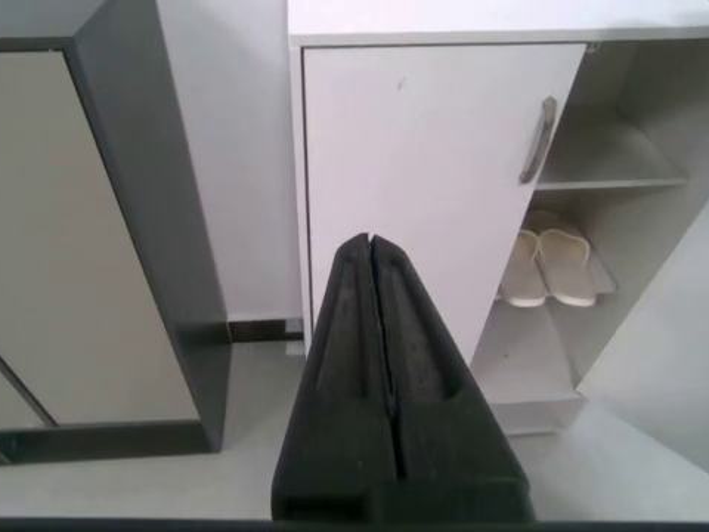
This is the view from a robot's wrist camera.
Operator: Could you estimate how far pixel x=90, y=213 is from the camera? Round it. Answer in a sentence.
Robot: Pixel x=90, y=213 lies at roughly 0.47 m from the camera.
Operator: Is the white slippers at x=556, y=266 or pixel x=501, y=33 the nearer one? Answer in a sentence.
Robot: Depth-wise, of the white slippers at x=556, y=266 and pixel x=501, y=33, the nearer is pixel x=501, y=33.
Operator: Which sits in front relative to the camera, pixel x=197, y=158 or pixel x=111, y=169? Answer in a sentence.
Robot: For pixel x=197, y=158 versus pixel x=111, y=169, closer to the camera is pixel x=111, y=169.
